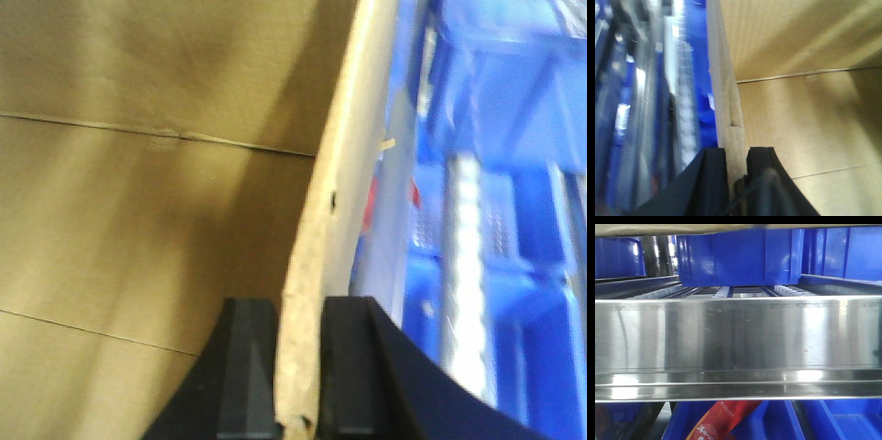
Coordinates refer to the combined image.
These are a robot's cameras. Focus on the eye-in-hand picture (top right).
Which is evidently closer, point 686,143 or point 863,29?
point 863,29

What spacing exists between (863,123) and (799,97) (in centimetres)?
10.3

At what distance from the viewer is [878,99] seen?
35.7 cm

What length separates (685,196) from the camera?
0.237ft

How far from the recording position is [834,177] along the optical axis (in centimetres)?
30.0

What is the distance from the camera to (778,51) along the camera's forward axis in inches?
11.42

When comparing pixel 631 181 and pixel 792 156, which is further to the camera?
pixel 631 181

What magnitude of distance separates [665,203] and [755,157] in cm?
4.1

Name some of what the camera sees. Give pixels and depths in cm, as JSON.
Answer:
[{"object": "carton", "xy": [801, 112], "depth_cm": 32.9}]

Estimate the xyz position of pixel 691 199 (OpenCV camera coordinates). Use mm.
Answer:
(-13, 33, 73)

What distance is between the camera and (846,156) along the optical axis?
0.31 metres

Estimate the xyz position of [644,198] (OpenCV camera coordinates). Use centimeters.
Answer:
(-15.2, 17.1, 38.0)

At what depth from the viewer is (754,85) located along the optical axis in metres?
0.34

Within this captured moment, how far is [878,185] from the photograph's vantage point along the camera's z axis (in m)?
0.30

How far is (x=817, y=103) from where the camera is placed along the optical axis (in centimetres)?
34.0

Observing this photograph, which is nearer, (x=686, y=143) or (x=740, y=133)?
(x=740, y=133)

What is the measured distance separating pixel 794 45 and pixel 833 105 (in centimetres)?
12.3

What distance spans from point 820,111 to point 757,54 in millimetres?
134
